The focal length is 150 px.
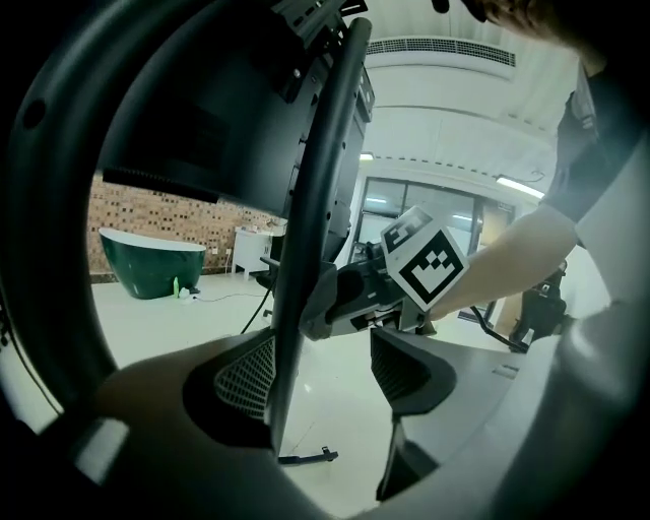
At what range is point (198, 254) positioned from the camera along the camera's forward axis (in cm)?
159.9

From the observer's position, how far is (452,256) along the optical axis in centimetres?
10.7

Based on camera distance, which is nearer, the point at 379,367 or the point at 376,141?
the point at 379,367

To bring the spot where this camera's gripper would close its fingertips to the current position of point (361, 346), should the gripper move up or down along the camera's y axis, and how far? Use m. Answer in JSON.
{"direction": "down", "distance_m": 0.860}

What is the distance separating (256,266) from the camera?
102.26 inches

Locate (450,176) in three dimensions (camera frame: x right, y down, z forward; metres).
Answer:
(2.632, -1.719, 2.459)

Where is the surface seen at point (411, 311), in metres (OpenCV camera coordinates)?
(0.087, 0.053, 0.136)

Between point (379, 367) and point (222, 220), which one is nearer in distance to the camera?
point (379, 367)

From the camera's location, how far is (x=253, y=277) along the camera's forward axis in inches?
102.86

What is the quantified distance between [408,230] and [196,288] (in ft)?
7.509

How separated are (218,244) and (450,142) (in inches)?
166.94

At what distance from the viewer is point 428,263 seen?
0.110 meters

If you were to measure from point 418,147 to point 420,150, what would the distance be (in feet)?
0.318

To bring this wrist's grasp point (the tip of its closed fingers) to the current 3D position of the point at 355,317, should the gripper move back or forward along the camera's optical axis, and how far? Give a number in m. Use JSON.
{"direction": "forward", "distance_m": 0.041}

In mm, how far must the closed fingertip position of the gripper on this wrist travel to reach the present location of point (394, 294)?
67

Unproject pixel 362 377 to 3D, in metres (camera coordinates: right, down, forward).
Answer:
(0.290, 0.938, 1.006)

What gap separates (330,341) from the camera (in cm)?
142.3

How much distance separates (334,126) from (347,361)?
148.9cm

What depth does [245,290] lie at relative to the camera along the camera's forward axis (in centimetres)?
202.8

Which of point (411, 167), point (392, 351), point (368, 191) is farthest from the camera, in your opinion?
point (368, 191)

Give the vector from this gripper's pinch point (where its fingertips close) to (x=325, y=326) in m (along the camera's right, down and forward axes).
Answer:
(-0.007, 0.021, 0.047)

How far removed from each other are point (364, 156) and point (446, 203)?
2227 millimetres

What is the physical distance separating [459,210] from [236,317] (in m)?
4.559

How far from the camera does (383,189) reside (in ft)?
11.436

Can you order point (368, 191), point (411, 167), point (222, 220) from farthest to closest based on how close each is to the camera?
point (368, 191) → point (411, 167) → point (222, 220)

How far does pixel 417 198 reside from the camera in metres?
3.164

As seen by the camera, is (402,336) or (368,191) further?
(368,191)
